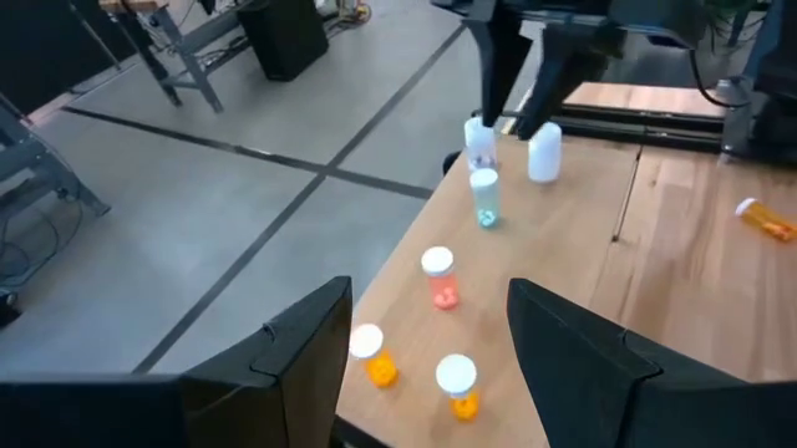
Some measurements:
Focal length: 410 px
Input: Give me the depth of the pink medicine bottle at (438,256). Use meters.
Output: 0.334 meters
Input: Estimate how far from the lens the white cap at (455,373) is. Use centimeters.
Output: 26.4 centimeters
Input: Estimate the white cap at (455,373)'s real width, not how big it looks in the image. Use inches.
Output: 1.0 inches
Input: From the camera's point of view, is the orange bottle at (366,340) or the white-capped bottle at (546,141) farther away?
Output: the white-capped bottle
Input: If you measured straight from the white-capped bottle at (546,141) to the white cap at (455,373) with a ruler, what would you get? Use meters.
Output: 0.273 meters
